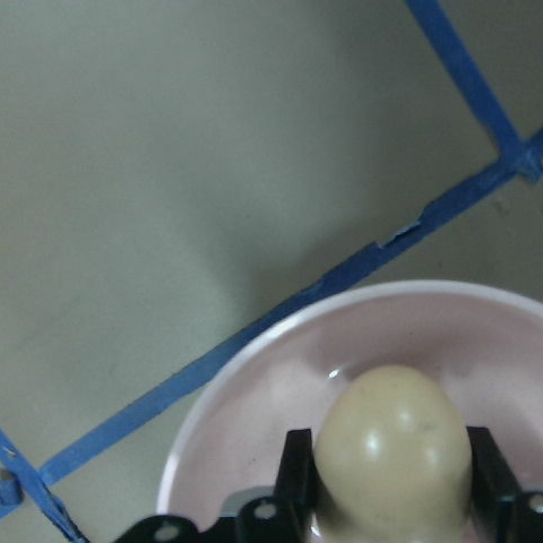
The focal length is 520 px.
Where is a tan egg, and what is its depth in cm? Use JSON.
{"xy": [391, 446], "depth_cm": 13.0}
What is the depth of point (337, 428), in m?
0.14
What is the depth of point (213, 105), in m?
0.19
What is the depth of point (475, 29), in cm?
18.9
